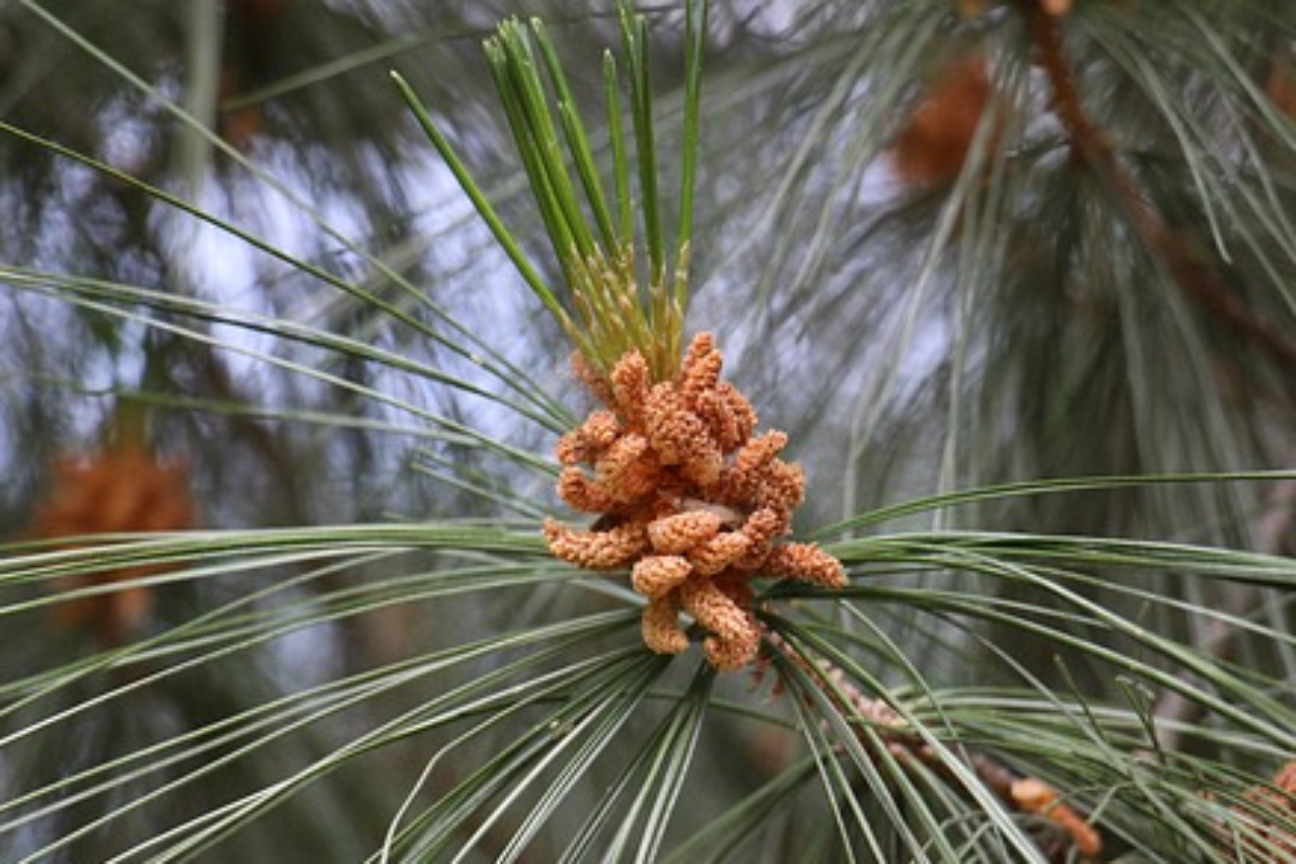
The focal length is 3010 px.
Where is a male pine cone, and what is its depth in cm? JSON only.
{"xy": [684, 501], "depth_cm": 52.2}
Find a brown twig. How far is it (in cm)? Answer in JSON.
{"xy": [998, 782], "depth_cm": 63.6}
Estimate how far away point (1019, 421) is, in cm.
79.8
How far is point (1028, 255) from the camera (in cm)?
79.1
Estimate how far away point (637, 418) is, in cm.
51.7
